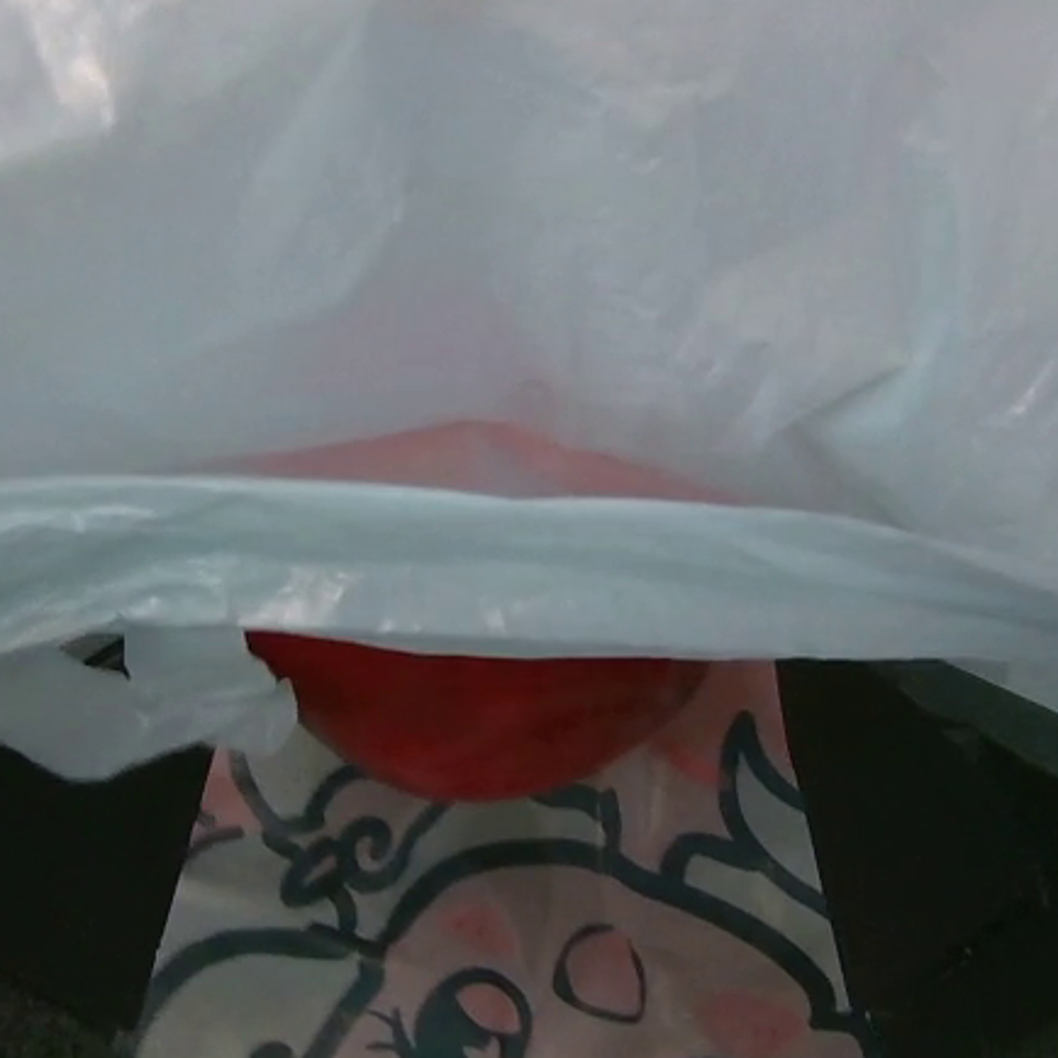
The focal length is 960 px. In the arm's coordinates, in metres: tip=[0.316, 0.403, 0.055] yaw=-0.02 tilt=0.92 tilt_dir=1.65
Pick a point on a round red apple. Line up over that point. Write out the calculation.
Round red apple: pixel (466, 722)
Spot straight below the gripper: (499, 604)
Offset right in the picture ≈ 0.000 m
Offset up in the picture ≈ -0.013 m
Picture right, in the arm's axes = (cos(yaw), sin(yaw)) = (cos(-0.02), sin(-0.02)) = (1.000, -0.020)
Picture up, in the arm's axes = (-sin(yaw), cos(yaw)) = (0.020, 1.000)
Move = offset right × picture right + offset up × picture up = 0.000 × (1.000, -0.020) + (-0.013) × (0.020, 1.000) = (0.000, -0.013) m
New position = tip + move = (0.316, 0.403) + (0.000, -0.013) = (0.316, 0.390) m
Distance to move = √(0.000² + (-0.013)²) = 0.013 m
Lined up before the move (within 0.02 m)? 0.013 < 0.02, so yes
